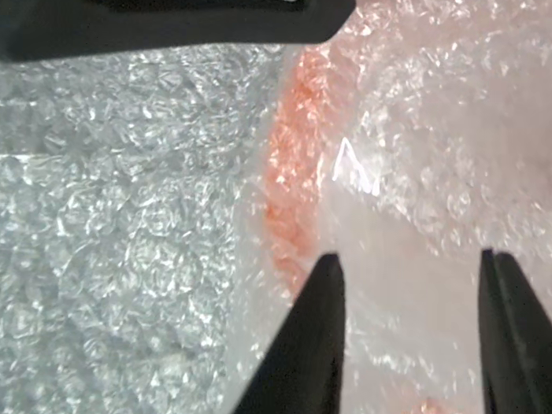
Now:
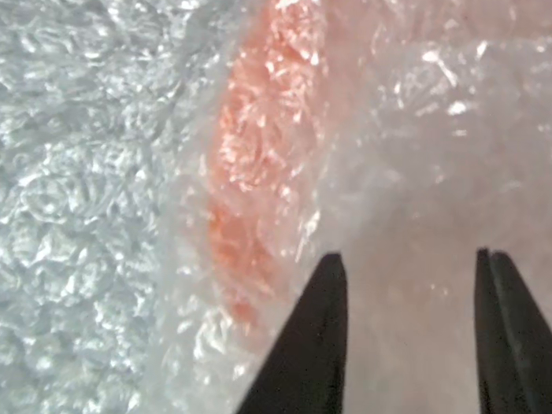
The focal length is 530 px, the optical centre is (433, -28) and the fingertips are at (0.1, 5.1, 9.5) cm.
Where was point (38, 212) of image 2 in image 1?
[152, 228]
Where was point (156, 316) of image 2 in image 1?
[231, 304]
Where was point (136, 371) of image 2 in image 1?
[218, 350]
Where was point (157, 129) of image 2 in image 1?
[229, 163]
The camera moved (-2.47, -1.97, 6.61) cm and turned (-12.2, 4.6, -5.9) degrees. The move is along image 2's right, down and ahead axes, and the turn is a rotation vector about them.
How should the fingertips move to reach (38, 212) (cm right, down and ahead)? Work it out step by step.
In image 1: (152, 228)
Lens distortion: small
Without the rotation = (152, 228) rotated by (12.2, -4.6, 5.9) degrees = (99, 78)
Disparity in y = 78 - 212 = -134 px
Pixels from centre = 78 - (-28) = 106 px
Depth = (focal length * move down - pixels from centre * move ahead) / disparity = (530 * (-1.97) - 106 * 6.61) / (-134) = (-1044.1 - 700.66) / (-134) = -1744.76 / (-134) = 13.0 cm
Right of the camera ~ -9.7 cm
Down from the camera ~ 5.5 cm
Offset = (right, down, depth) - fingertips = (-9.7, 5.5, 13.0) - (0.1, 5.1, 9.5) = (-9.8, 0.4, 3.5) cm
Between the fingers? no
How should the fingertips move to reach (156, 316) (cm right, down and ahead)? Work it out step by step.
In image 1: (231, 304)
Lens distortion: small
Without the rotation = (231, 304) rotated by (12.2, -4.6, 5.9) degrees = (177, 150)
Disparity in y = 150 - 316 = -166 px
Pixels from centre = 150 - (-28) = 178 px
Depth = (focal length * move down - pixels from centre * move ahead) / disparity = (530 * (-1.97) - 178 * 6.61) / (-166) = (-1044.1 - 1176.58) / (-166) = -2220.68 / (-166) = 13.4 cm
Right of the camera ~ -7.0 cm
Down from the camera ~ 8.1 cm
Offset = (right, down, depth) - fingertips = (-7.0, 8.1, 13.4) - (0.1, 5.1, 9.5) = (-7.1, 3.0, 3.9) cm
Between the fingers? no
